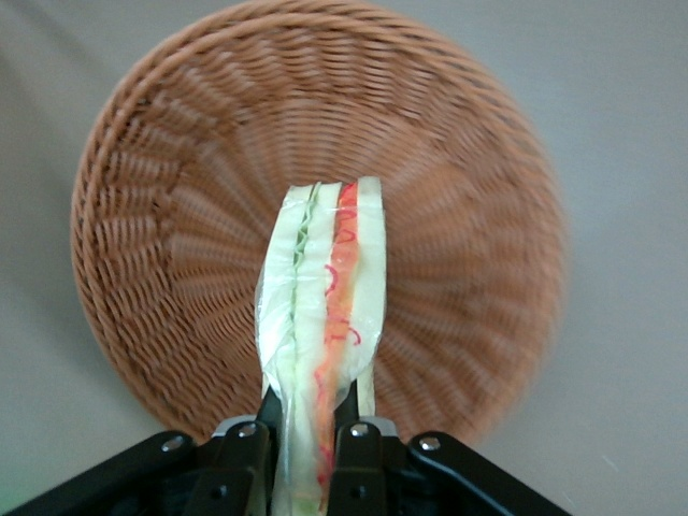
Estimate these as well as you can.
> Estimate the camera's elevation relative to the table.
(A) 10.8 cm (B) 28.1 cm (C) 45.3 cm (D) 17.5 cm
B
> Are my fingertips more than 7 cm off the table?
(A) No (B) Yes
B
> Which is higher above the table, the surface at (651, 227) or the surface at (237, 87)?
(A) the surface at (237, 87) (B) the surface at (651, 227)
A
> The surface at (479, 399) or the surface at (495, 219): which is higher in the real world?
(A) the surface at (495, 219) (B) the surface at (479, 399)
B
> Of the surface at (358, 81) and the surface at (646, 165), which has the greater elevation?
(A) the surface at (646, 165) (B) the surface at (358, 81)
B
